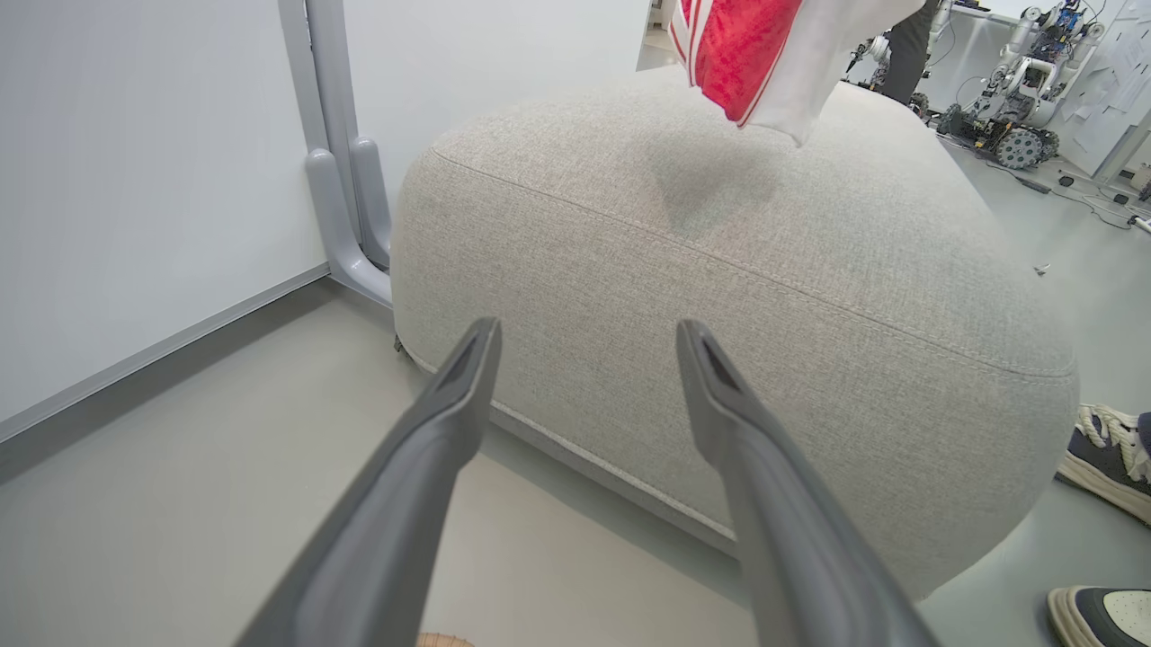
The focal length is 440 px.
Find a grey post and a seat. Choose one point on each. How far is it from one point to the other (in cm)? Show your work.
Grey post: pixel (342, 179), depth ≈ 58.5 cm
Seat: pixel (720, 269), depth ≈ 28.5 cm
Gap across the image ≈ 43.6 cm
Depth gap = 58.5 - 28.5 = 30.0 cm
Total distance = sqrt(gap across the image^2 + depth gap^2) = sqrt(43.6^2 + 30.0^2) = 52.9 cm
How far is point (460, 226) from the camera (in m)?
0.348
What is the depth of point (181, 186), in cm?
42.2
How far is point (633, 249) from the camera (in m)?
0.301
